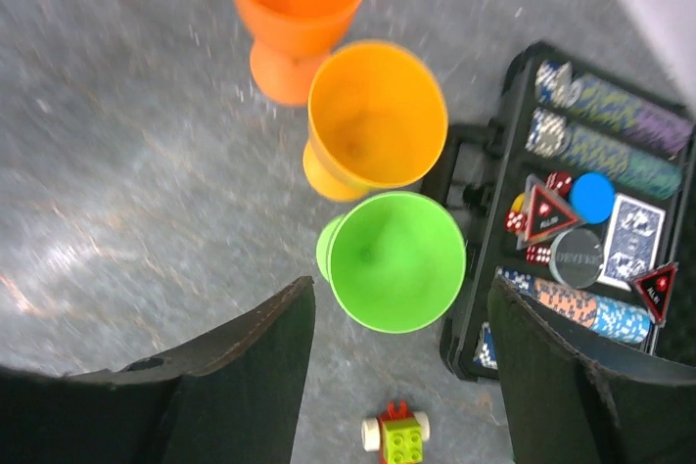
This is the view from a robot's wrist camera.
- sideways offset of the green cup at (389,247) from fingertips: Left: 1.2 cm.
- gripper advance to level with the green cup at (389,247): 12.9 cm.
